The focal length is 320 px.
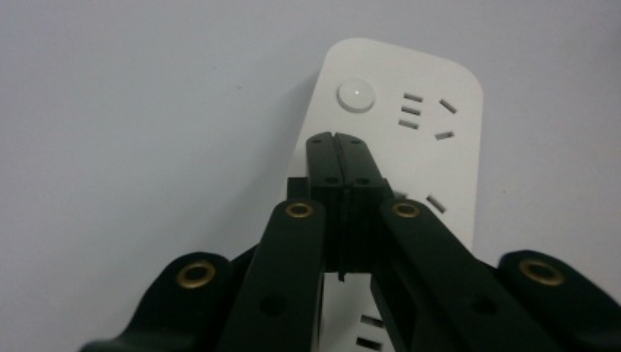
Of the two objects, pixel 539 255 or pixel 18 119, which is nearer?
pixel 539 255

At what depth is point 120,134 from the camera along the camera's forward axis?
0.490ft

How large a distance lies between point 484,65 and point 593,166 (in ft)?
0.25

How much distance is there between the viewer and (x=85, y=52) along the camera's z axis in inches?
6.54

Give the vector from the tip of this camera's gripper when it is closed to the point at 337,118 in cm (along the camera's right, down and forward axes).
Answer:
(0.1, -2.5, 1.3)

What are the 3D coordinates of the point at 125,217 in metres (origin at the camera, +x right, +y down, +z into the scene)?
(-0.079, 0.018, 0.135)

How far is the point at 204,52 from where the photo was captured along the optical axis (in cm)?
17.0

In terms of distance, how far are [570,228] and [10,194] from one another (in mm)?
249

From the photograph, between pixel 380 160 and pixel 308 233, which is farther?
pixel 380 160

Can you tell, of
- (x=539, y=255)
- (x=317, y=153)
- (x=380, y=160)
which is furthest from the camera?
(x=380, y=160)

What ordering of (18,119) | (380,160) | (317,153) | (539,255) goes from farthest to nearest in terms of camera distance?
(18,119) → (380,160) → (317,153) → (539,255)

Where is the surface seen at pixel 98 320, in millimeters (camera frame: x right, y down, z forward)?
(-80, 55, 120)

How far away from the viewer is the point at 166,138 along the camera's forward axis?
0.490 feet

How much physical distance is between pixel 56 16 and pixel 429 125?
20.5 cm

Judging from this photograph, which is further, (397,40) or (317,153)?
(397,40)

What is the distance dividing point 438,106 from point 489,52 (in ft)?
0.28

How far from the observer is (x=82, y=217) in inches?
5.27

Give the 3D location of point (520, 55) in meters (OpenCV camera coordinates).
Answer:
(0.121, -0.070, 0.182)

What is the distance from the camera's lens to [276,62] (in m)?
0.17

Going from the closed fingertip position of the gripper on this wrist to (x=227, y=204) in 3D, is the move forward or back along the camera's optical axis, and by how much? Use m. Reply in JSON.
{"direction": "forward", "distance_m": 0.028}

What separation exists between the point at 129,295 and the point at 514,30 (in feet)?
0.80

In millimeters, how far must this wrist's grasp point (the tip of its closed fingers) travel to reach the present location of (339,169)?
24

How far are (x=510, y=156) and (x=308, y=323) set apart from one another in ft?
0.49

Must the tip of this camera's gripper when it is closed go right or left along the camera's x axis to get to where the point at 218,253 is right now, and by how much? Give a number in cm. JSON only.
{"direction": "left", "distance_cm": 4.8}

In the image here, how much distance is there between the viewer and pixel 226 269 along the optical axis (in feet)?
0.21

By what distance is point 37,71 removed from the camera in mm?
160

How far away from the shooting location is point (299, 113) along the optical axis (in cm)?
15.8
